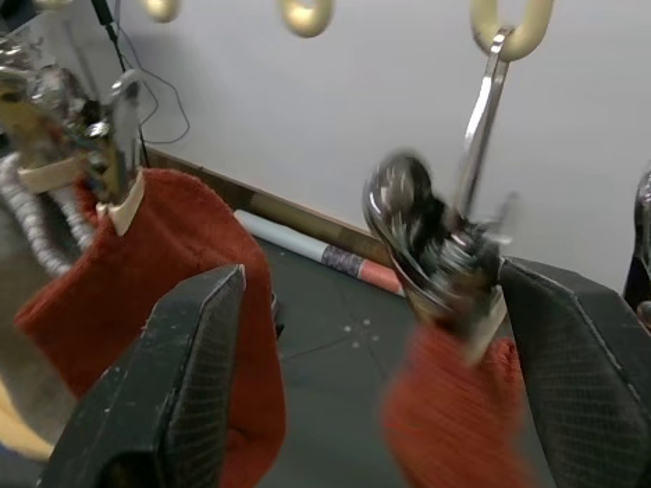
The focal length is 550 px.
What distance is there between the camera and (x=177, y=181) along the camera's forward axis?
0.202 m

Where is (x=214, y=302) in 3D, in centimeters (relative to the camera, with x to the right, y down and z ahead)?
(-1.7, 0.9, 8.2)

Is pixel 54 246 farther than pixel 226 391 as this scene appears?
Yes

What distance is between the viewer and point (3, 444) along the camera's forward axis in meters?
0.314

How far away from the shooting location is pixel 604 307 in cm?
7.5

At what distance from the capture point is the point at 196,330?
75 mm

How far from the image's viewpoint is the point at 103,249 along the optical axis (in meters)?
0.178

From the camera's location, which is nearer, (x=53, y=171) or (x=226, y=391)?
(x=226, y=391)

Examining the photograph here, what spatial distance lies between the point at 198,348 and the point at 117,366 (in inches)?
0.42

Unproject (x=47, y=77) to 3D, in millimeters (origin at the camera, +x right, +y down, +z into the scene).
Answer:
(-85, -51, 163)

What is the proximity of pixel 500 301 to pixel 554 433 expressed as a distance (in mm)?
31

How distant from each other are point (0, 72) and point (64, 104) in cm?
2.1

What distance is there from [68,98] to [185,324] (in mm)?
119

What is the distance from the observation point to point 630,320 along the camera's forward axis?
0.073m

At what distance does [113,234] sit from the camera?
0.587 feet

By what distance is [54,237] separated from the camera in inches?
7.30

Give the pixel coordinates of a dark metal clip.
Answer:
[431, 238]
